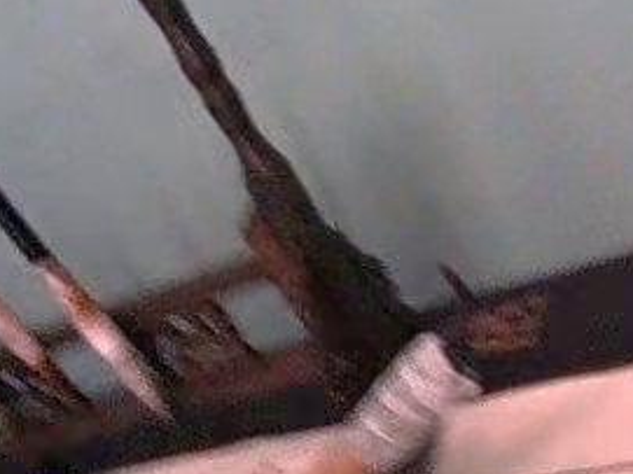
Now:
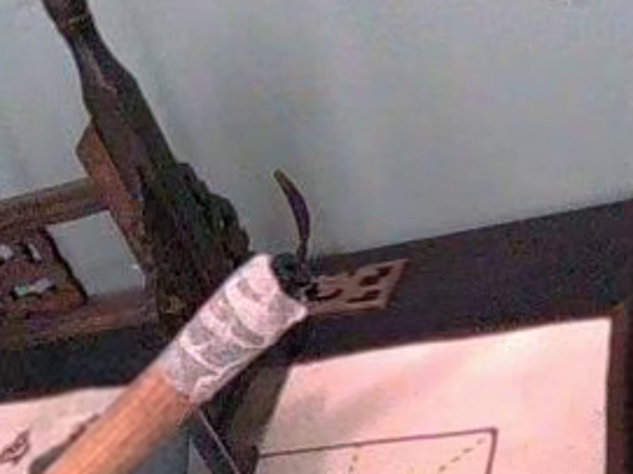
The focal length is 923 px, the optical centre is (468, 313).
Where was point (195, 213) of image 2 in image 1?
[349, 274]
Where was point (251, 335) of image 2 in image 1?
[427, 411]
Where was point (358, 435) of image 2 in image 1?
[520, 472]
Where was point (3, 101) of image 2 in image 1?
[164, 179]
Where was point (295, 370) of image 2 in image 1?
[451, 412]
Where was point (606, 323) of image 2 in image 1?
out of view
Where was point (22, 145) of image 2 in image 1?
[183, 217]
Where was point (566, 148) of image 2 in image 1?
out of view
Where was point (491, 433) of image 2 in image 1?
out of view
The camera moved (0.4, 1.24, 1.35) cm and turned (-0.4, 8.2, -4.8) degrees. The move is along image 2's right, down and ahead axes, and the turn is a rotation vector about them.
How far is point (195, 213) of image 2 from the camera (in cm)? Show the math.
In image 1: (349, 274)
Lens distortion: small
With the camera's turn undone = (349, 274) rotated by (0.4, -8.2, 4.8) degrees = (215, 251)
Shift in y = 251 - 213 = 38 px
Pixels from centre = 251 - 313 = -62 px
Depth = (focal length * move down - pixels from centre * move ahead) / shift = (923 * 1.24 - (-62) * 1.35) / 38 = (1144.52 - (-83.7)) / 38 = 1228.22 / 38 = 32.3 cm
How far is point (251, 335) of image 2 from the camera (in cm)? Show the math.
In image 1: (427, 411)
Lens distortion: small
With the camera's turn undone = (427, 411) rotated by (0.4, -8.2, 4.8) degrees = (285, 397)
Shift in y = 397 - 335 = 62 px
Pixels from centre = 397 - 313 = 84 px
Depth = (focal length * move down - pixels from centre * move ahead) / shift = (923 * 1.24 - 84 * 1.35) / 62 = (1144.52 - 113.4) / 62 = 1031.12 / 62 = 16.6 cm
